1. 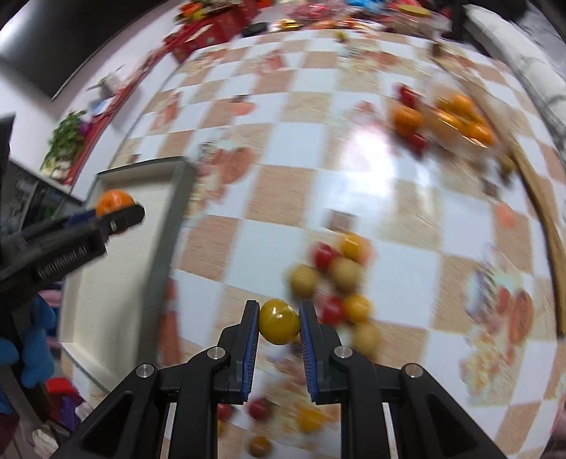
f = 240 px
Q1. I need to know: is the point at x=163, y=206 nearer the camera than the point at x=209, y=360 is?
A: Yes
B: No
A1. B

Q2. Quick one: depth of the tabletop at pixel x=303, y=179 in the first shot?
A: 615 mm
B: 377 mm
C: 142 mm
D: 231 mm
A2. D

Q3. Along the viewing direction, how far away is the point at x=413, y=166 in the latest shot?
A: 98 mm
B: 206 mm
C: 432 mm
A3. B

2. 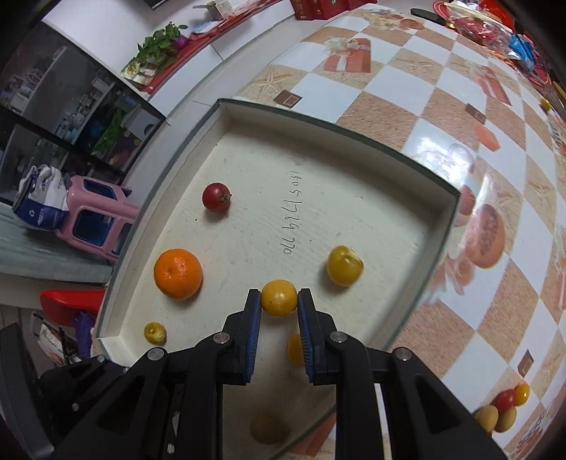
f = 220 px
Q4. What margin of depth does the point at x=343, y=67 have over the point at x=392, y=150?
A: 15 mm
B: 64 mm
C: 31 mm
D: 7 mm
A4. B

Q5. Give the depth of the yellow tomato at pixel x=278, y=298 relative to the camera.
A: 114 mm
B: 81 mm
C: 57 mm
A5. A

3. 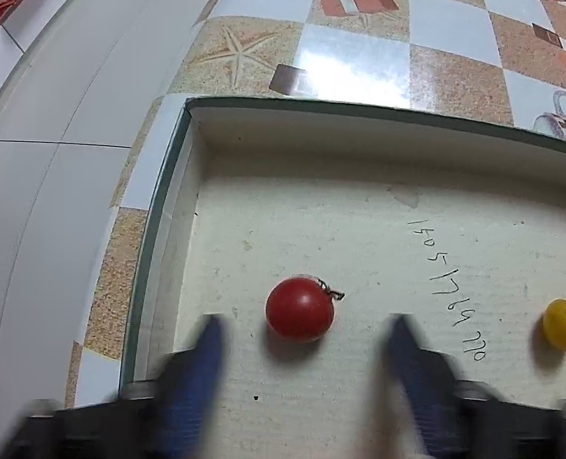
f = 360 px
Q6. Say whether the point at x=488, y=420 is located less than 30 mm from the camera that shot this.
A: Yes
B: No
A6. B

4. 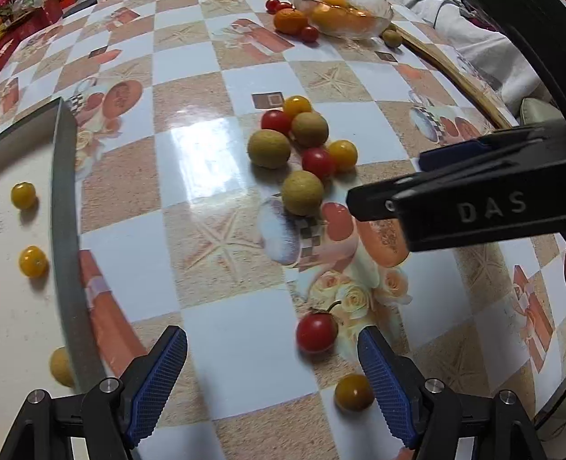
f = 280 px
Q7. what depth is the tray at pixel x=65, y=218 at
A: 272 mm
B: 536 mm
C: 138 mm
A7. C

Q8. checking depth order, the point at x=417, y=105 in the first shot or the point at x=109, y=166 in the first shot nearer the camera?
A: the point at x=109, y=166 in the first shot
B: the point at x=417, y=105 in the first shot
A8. B

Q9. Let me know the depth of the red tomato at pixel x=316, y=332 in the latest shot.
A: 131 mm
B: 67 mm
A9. A

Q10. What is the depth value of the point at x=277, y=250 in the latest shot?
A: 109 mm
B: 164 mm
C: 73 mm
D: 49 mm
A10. B

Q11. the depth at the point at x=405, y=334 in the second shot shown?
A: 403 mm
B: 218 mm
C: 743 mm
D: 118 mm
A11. D

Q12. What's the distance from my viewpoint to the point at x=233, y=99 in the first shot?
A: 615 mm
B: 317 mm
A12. B

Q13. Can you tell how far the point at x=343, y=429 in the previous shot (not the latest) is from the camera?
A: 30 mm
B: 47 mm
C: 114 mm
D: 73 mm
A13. C

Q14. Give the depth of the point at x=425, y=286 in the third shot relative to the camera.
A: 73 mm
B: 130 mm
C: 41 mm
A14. B

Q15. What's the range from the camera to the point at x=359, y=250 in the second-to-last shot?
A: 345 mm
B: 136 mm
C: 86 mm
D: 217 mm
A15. B

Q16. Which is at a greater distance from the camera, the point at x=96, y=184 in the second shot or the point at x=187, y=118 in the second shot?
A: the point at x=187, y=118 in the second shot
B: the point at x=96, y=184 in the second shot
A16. A

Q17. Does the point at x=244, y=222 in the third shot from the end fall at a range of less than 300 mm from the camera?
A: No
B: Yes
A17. B

